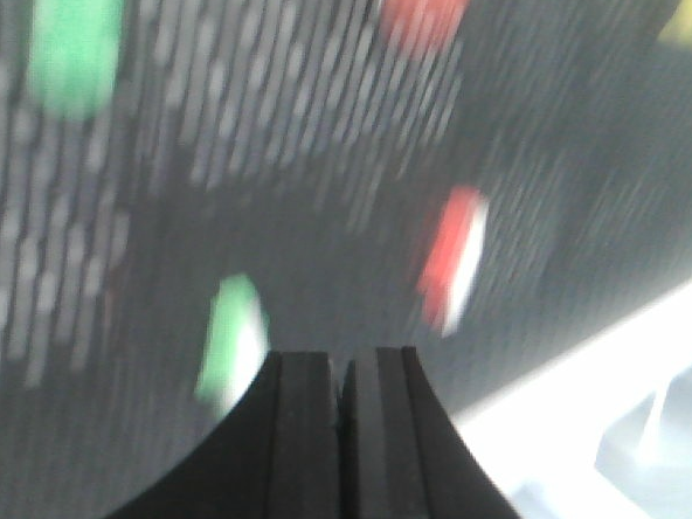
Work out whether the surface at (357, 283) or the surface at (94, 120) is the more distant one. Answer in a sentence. It's the surface at (357, 283).
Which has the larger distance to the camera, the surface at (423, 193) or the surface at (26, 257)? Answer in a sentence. That would be the surface at (423, 193).
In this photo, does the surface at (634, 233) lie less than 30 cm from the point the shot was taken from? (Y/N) N
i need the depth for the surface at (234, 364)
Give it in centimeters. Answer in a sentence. The camera is 28.0 cm from the surface at (234, 364).
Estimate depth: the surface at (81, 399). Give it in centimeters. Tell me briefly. 24.4 cm from the camera.
